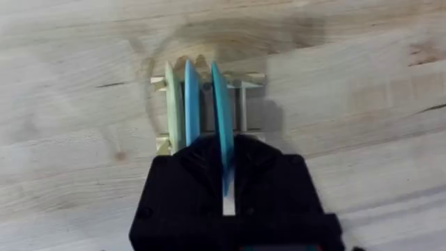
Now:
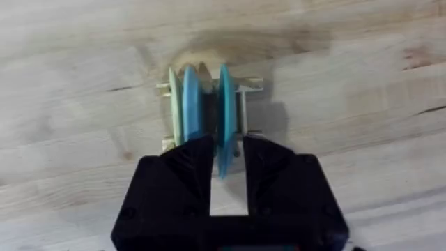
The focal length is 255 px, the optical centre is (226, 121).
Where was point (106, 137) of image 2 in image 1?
[97, 136]
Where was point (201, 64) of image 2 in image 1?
[200, 58]
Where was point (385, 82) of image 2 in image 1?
[389, 79]
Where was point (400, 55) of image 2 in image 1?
[406, 50]
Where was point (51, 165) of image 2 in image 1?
[37, 166]
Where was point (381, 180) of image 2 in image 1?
[383, 179]
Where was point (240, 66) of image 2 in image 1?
[240, 61]
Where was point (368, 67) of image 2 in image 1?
[372, 63]
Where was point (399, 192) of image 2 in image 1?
[400, 191]
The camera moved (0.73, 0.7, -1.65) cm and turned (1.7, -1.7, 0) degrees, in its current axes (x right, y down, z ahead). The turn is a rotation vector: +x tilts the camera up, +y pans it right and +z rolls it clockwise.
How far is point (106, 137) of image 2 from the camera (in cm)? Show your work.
Same point in image 1: (97, 136)
Lens distortion: small
Without the rotation = (97, 136) rotated by (-1.7, 1.7, 0) degrees = (106, 143)
Parallax in y = 143 - 137 = 6 px, too small to triangulate
Depth: about 32.1 cm
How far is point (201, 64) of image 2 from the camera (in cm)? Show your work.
Same point in image 1: (200, 58)
Lens distortion: small
Without the rotation = (200, 58) rotated by (-1.7, 1.7, 0) degrees = (208, 66)
Parallax in x = 208 - 201 = 7 px, too small to triangulate
Depth: about 31.2 cm
